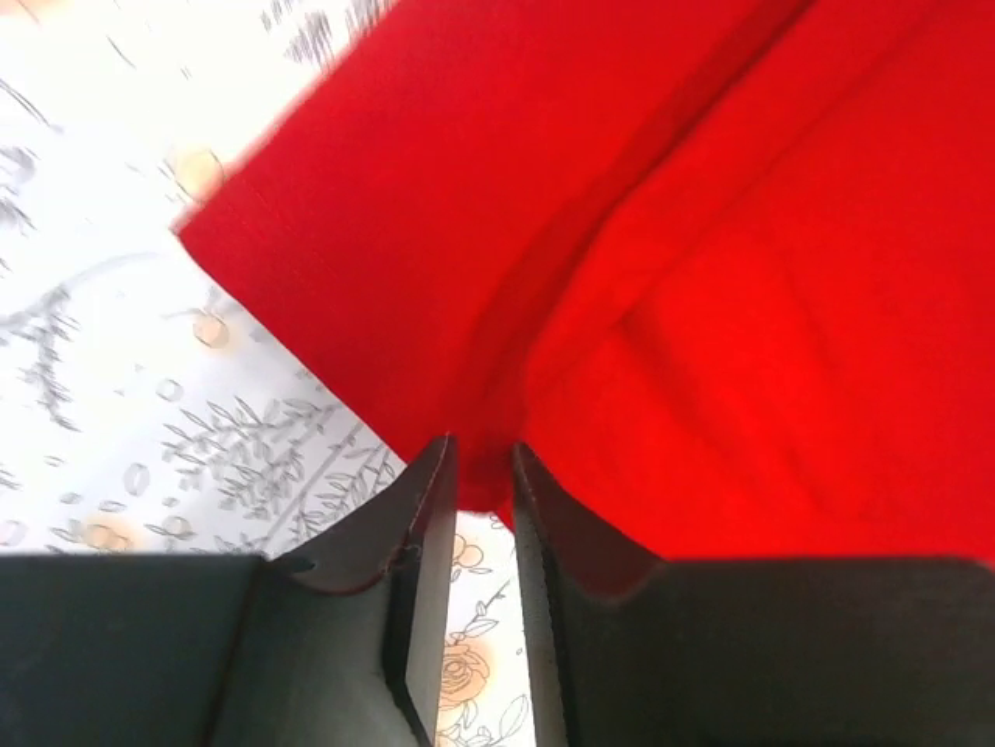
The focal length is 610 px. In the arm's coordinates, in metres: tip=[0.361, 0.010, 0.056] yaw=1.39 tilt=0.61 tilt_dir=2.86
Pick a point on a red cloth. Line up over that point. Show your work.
Red cloth: pixel (669, 245)
Spot straight below the gripper: (474, 417)
Error right in the image ≈ 0.052 m
Error up in the image ≈ 0.048 m
Image right, in the arm's axes = (cos(yaw), sin(yaw)) = (cos(1.39), sin(1.39)) = (0.180, 0.984)
Image up, in the arm's axes = (-sin(yaw), cos(yaw)) = (-0.984, 0.180)
Move = error right × image right + error up × image up = 0.052 × (0.180, 0.984) + 0.048 × (-0.984, 0.180) = (-0.038, 0.060) m
Goal = tip + move = (0.361, 0.010) + (-0.038, 0.060) = (0.323, 0.070) m
Length of the move = √((-0.038)² + 0.060²) = 0.071 m
Lined up before moving (within 0.02 m)? 0.071 ≥ 0.02, so no
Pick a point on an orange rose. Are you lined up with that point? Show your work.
Orange rose: pixel (464, 669)
Spot straight below the gripper: (474, 417)
Error right in the image ≈ -0.004 m
Error up in the image ≈ -0.096 m
Image right, in the arm's axes = (cos(yaw), sin(yaw)) = (cos(1.39), sin(1.39)) = (0.180, 0.984)
Image up, in the arm's axes = (-sin(yaw), cos(yaw)) = (-0.984, 0.180)
Move = error right × image right + error up × image up = -0.004 × (0.180, 0.984) + (-0.096) × (-0.984, 0.180) = (0.094, -0.021) m
Goal = tip + move = (0.361, 0.010) + (0.094, -0.021) = (0.455, -0.011) m
Length of the move = √(0.094² + (-0.021)²) = 0.096 m
Lined up (within 0.02 m)? 0.096 ≥ 0.02, so no
